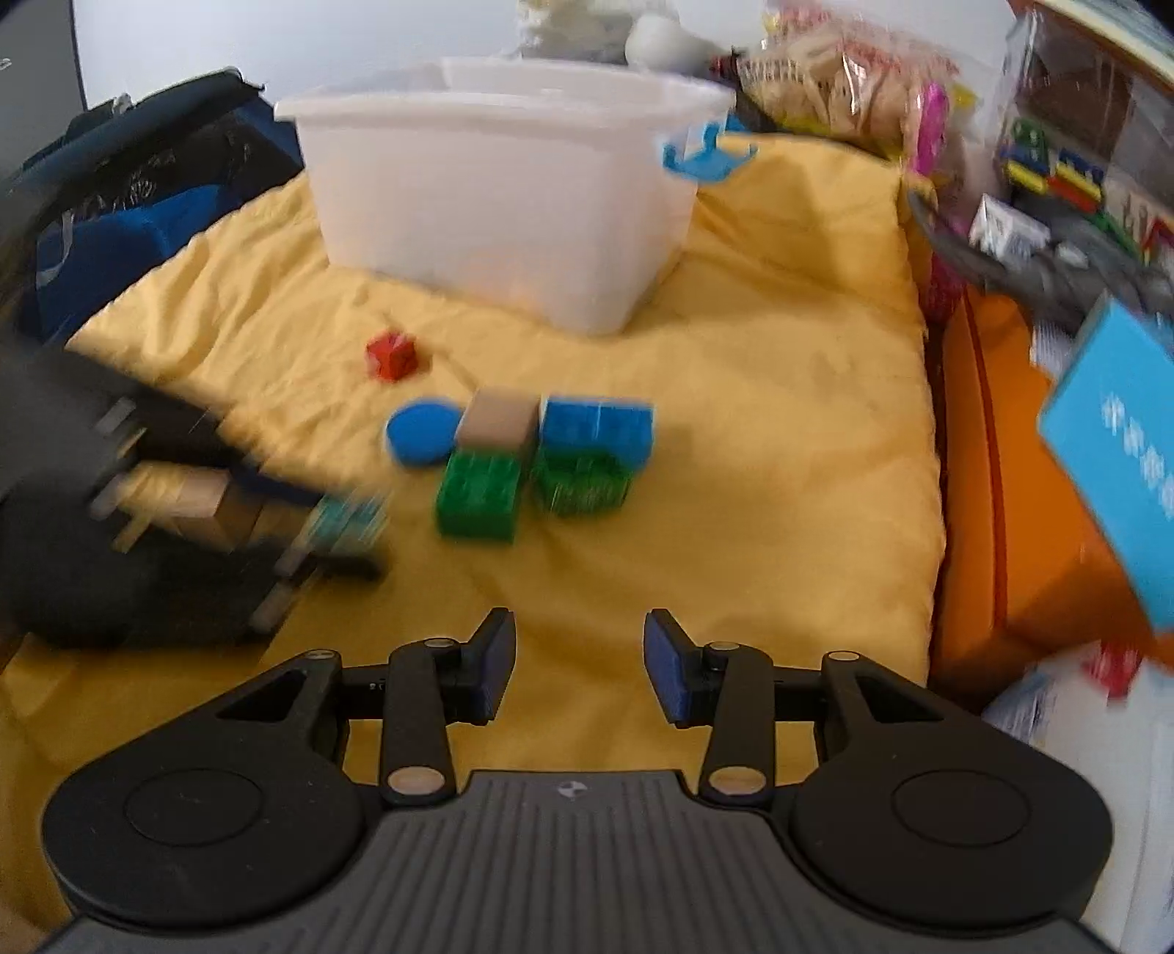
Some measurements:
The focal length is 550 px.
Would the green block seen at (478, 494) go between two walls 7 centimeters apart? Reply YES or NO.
YES
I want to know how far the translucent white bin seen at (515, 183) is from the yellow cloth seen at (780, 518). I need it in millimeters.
~212 millimeters
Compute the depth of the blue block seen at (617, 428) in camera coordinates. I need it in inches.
~9.4 inches
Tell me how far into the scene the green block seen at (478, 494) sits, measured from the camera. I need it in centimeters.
~21.4 centimeters
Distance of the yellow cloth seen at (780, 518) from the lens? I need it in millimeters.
~231 millimeters
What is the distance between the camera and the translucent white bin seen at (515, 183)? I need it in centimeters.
~25.1 centimeters
